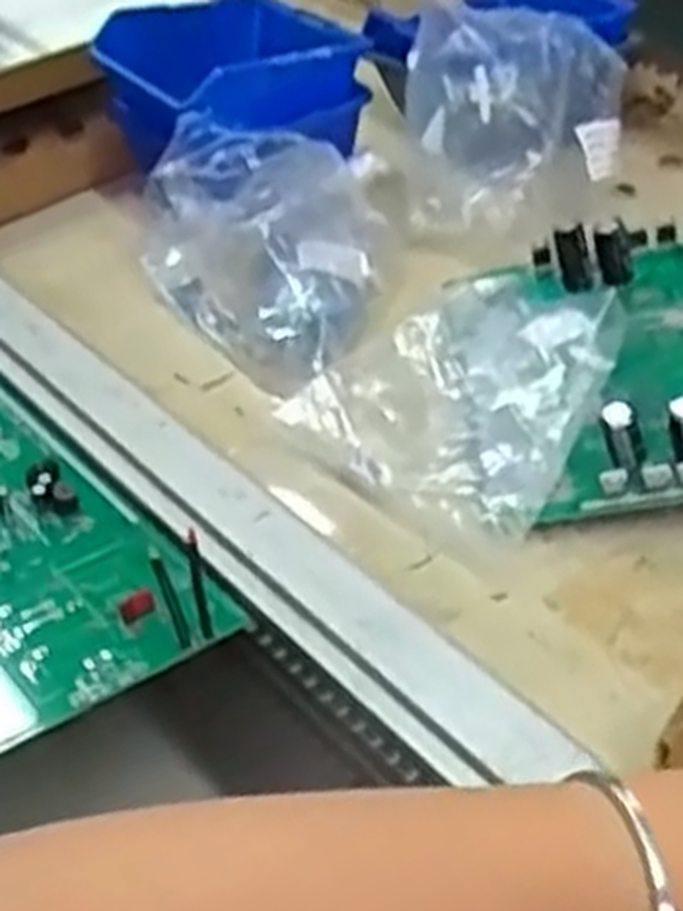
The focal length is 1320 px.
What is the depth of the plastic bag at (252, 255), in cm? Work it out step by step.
Opposite edges: (274, 129), (274, 395)
Actual size ≈ 14.1 cm
Size in the image = 395 − 129 = 266 px
Depth = focal length × actual size / size in the image = 1320 × 14.1 / 266 = 70.0 cm
